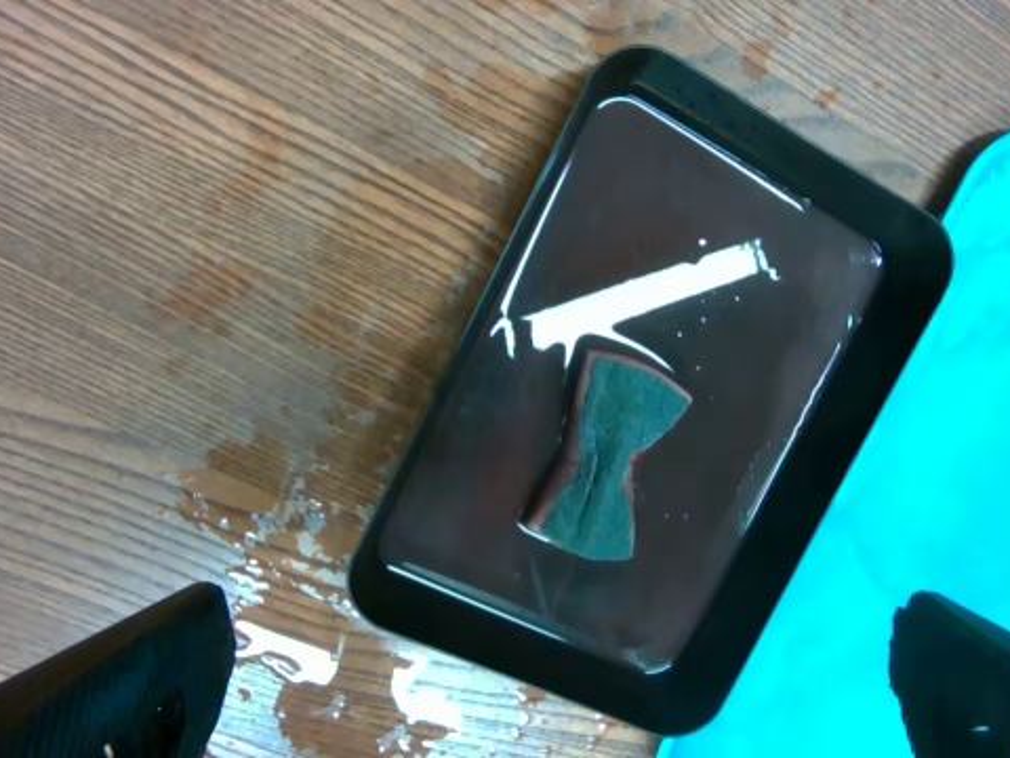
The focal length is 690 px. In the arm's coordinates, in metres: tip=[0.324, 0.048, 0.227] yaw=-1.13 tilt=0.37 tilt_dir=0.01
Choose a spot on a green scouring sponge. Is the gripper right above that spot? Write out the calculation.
Green scouring sponge: pixel (630, 407)
Going straight down, the gripper lands at: (483, 392)
Offset right in the image ≈ 0.064 m
Offset up in the image ≈ -0.003 m
Image right, in the arm's axes = (cos(yaw), sin(yaw)) = (cos(-1.13), sin(-1.13)) = (0.427, -0.904)
Image up, in the arm's axes = (-sin(yaw), cos(yaw)) = (0.904, 0.427)
Move = offset right · image right + offset up · image up = 0.064 · (0.427, -0.904) + (-0.003) · (0.904, 0.427) = (0.025, -0.059) m
Target = tip + move = (0.324, 0.048) + (0.025, -0.059) = (0.349, -0.011) m
Distance to move = √(0.025² + (-0.059)²) = 0.064 m
Lined up (within 0.02 m)? 0.064 ≥ 0.02, so no
